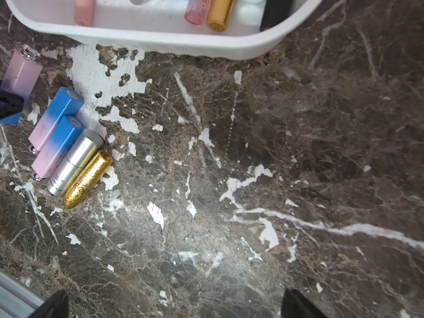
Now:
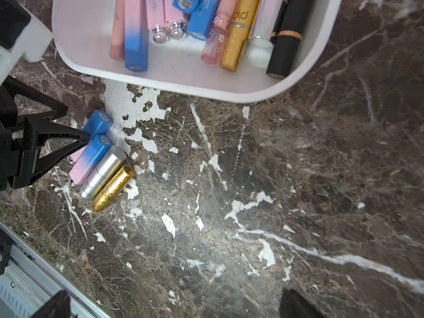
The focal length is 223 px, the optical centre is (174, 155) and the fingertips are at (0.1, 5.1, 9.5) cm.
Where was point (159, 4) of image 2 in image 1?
out of view
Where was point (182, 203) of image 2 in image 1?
[170, 187]
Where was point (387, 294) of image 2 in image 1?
[398, 261]
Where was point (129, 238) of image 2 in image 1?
[109, 236]
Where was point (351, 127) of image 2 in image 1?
[352, 84]
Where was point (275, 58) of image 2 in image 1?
[270, 8]
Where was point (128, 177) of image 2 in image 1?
[106, 164]
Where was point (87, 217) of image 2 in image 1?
[57, 217]
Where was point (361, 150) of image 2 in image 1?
[364, 108]
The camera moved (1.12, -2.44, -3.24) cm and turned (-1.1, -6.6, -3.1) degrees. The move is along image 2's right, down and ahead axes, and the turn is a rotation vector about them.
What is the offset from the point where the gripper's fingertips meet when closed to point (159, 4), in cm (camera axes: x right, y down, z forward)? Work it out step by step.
In image 1: out of view, so can't triangulate
Estimated depth ~ 22.5 cm
Right of the camera ~ -1.5 cm
Down from the camera ~ -14.2 cm
From the fingertips = (right, down, depth) - fingertips = (-1.5, -14.2, 22.5) - (0.1, 5.1, 9.5) = (-1.6, -19.3, 13.0) cm
Would the fingertips close on that exact spot? no
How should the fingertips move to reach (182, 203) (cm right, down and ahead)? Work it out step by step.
In image 1: (170, 187)
Lens distortion: small, but non-square pixels can throw off triangulation
Estimated depth ~ 25.4 cm
Right of the camera ~ 0.8 cm
Down from the camera ~ 5.1 cm
From the fingertips = (right, down, depth) - fingertips = (0.8, 5.1, 25.4) - (0.1, 5.1, 9.5) = (0.7, 0.0, 15.9) cm
Would the fingertips close on that exact spot? no
